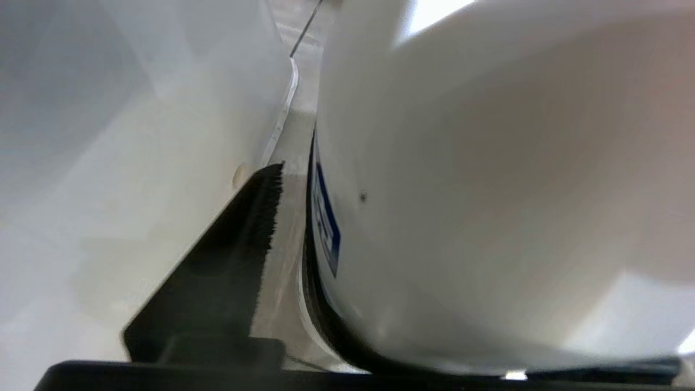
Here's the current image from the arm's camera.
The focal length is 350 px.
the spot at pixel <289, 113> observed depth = 33.7 cm
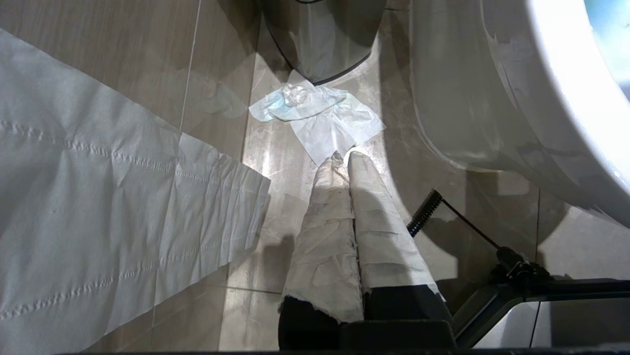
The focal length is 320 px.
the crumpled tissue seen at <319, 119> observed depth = 69.6 cm
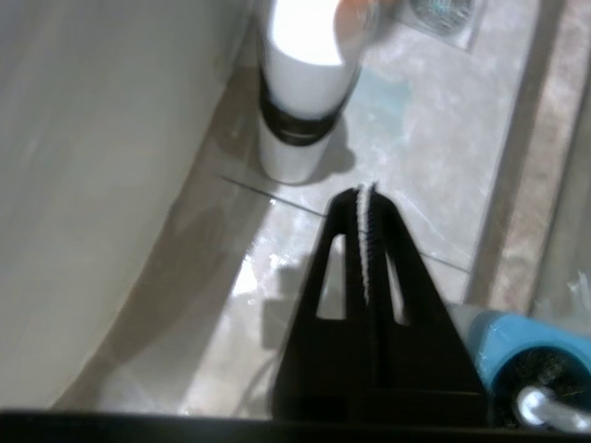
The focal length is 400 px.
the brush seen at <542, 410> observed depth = 23.5 cm
